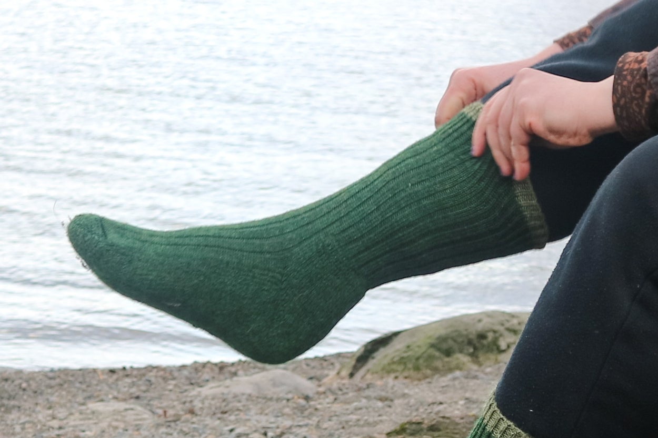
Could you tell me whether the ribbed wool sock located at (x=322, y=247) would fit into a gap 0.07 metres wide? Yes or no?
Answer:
No.
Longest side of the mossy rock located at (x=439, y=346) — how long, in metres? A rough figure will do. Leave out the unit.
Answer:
0.4
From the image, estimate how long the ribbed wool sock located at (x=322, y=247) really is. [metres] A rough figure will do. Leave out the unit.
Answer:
0.4
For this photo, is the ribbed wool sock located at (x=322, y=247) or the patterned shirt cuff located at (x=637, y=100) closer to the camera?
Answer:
patterned shirt cuff
